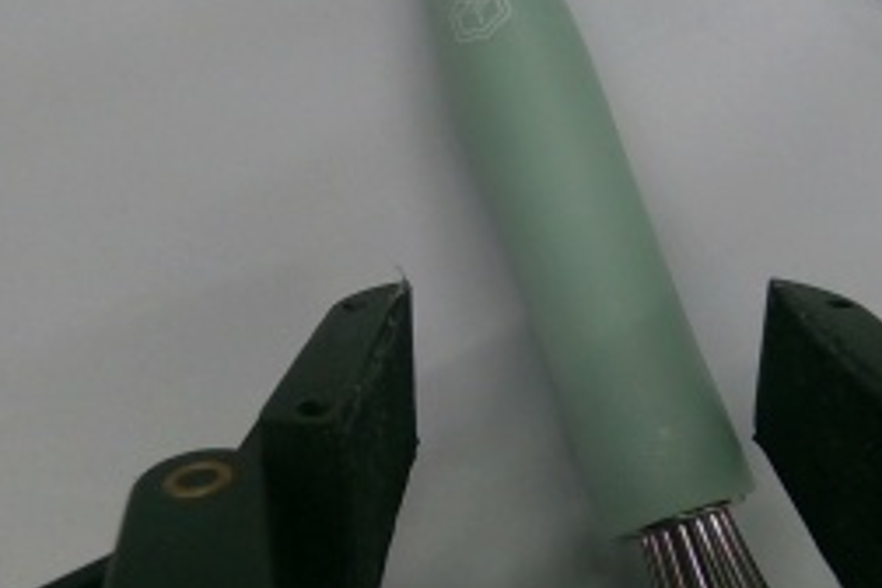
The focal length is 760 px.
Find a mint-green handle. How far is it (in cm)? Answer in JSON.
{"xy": [656, 449], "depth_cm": 10.1}
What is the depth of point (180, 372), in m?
0.13
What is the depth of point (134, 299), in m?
0.14
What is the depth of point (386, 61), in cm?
14.8
